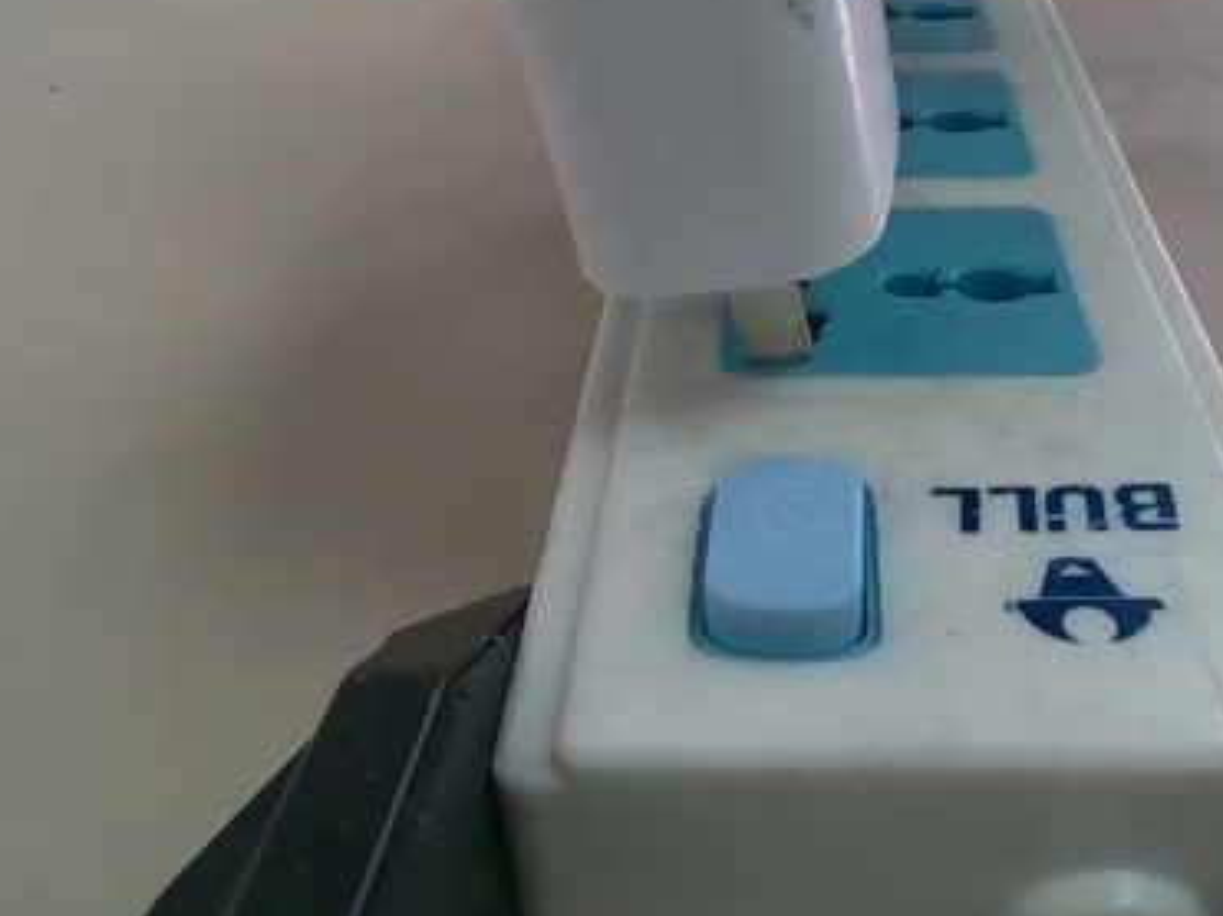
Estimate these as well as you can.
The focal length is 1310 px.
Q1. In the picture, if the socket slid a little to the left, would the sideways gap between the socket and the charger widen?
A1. No

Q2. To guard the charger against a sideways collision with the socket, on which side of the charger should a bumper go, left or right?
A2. Right

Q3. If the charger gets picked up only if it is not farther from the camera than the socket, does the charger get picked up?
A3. Yes

